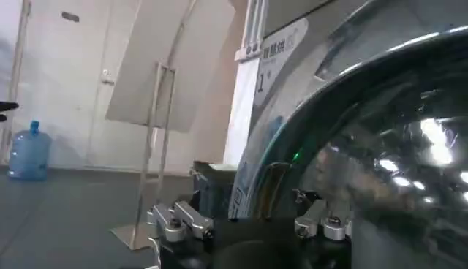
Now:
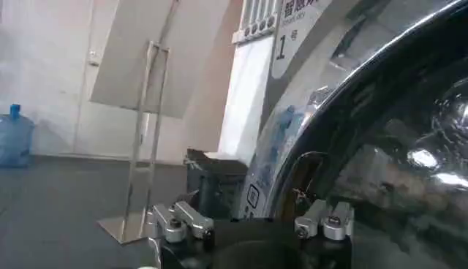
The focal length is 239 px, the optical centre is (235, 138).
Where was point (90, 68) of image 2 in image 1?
[103, 85]
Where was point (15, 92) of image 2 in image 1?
[34, 109]
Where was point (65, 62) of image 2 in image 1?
[80, 81]
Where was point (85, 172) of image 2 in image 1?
[97, 184]
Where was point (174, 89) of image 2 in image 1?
[181, 105]
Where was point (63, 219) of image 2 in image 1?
[79, 227]
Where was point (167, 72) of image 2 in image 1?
[174, 90]
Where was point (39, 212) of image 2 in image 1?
[57, 221]
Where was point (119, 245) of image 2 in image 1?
[130, 251]
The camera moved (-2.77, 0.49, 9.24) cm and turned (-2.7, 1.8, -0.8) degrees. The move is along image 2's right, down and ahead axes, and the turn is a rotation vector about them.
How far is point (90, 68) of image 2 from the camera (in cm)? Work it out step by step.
In image 1: (103, 85)
Lens distortion: small
Without the rotation = (103, 85) rotated by (2.7, -1.8, 0.8) degrees = (92, 70)
Parallax in x = 92 - 90 = 2 px, too small to triangulate
Depth ~ 260.6 cm
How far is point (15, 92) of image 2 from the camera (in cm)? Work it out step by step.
In image 1: (34, 109)
Lens distortion: small
Without the rotation = (34, 109) rotated by (2.7, -1.8, 0.8) degrees = (20, 94)
Parallax in x = 20 - 15 = 5 px, too small to triangulate
Depth ~ 232.0 cm
